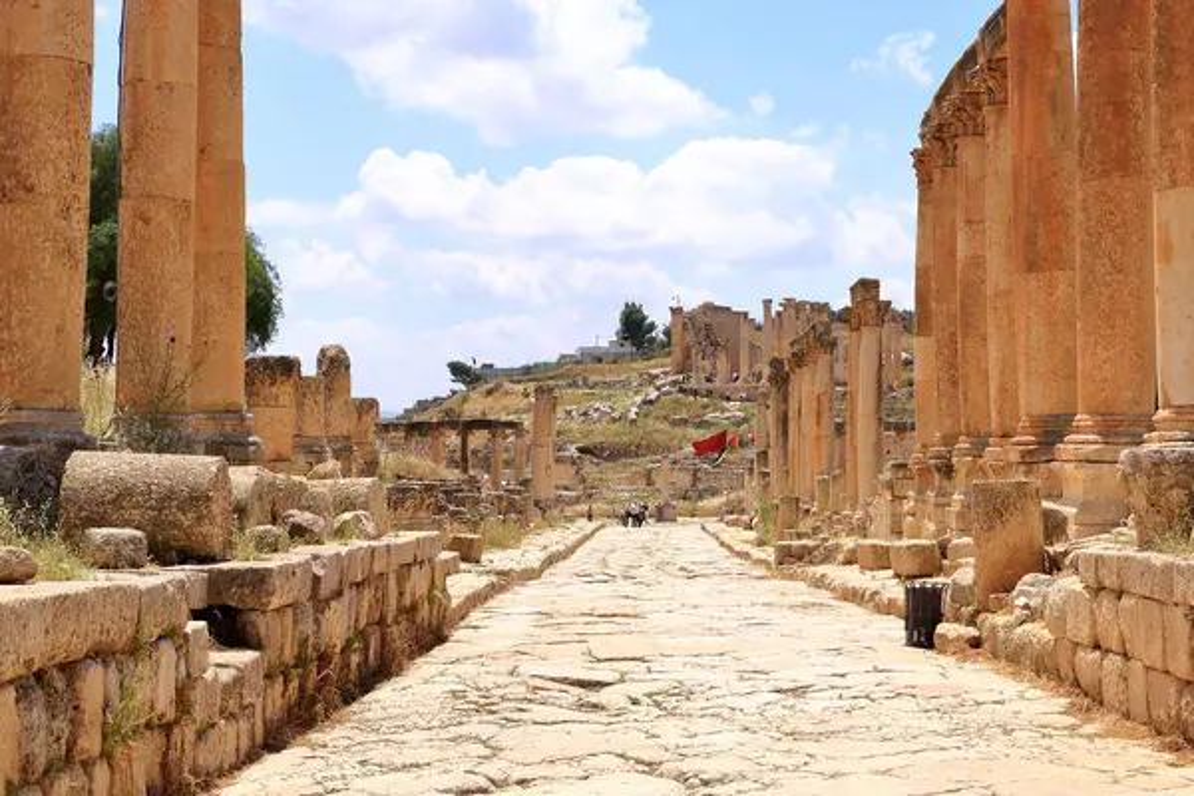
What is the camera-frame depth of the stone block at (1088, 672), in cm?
910.9
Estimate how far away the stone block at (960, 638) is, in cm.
1197.7
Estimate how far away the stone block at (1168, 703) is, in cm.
785.9
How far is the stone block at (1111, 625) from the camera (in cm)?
877.3
